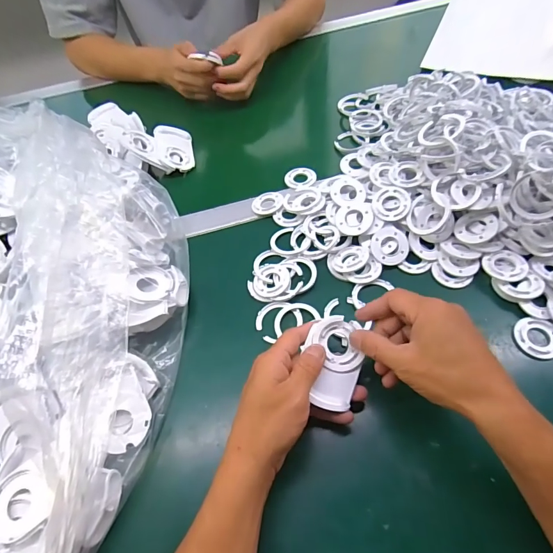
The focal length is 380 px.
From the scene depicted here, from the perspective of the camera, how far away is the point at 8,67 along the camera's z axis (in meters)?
1.677

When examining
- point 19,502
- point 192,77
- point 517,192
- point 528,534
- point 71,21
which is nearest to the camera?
point 528,534

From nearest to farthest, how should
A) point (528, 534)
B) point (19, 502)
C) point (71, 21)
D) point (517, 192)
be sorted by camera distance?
point (528, 534) < point (19, 502) < point (517, 192) < point (71, 21)

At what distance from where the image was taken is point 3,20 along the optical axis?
156.7 cm

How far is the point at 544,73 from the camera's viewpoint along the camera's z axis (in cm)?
68.3

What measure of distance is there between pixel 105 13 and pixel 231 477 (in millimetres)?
845

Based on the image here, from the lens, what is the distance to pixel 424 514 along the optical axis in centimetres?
31.4

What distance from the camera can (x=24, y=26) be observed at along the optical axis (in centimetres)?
161.6

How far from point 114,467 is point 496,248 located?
0.454 m

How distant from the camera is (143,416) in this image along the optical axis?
1.195 feet

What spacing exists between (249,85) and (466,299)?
477 millimetres

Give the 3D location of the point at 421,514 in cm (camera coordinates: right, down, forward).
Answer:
(12.0, 19.8, 31.4)

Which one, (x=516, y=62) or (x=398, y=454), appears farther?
(x=516, y=62)

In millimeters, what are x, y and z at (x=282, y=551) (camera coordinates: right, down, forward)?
(5, 230, 317)

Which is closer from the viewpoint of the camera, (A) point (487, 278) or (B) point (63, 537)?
(B) point (63, 537)

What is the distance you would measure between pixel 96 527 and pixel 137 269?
241mm

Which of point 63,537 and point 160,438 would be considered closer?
point 63,537

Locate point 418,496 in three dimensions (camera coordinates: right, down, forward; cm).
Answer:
(12.1, 18.7, 32.3)

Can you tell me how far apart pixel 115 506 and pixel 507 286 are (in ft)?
1.448

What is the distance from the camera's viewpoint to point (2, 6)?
1534 mm

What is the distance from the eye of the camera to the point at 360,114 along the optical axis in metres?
0.603

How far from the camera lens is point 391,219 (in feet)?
1.475

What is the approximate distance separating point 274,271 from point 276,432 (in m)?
0.202
